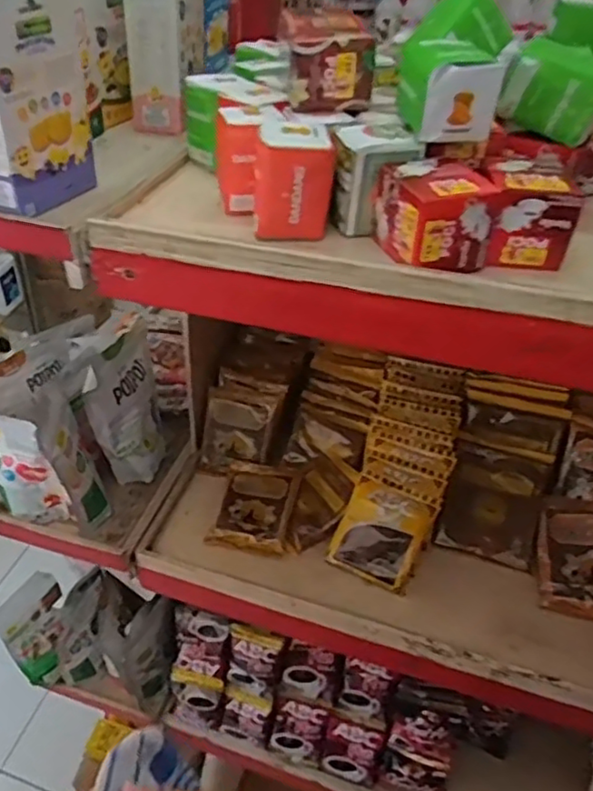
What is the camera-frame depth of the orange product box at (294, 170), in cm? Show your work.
Edges: (294, 117), (291, 241)
Real size across the line of sight ≈ 9.5 cm
Size in the image = √((294 - 291)² + (241 - 117)²) = 124 px
Focal length ≈ 650 px
Distance = focal length · real size / size in the image = 650 · 9.5 / 124 = 49.8 cm
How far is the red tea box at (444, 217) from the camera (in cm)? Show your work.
Edges: (374, 218), (494, 218)
Real size across the line of sight ≈ 8.5 cm
Size in the image = 494 - 374 = 120 px
Distance = focal length · real size / size in the image = 650 · 8.5 / 120 = 46.0 cm
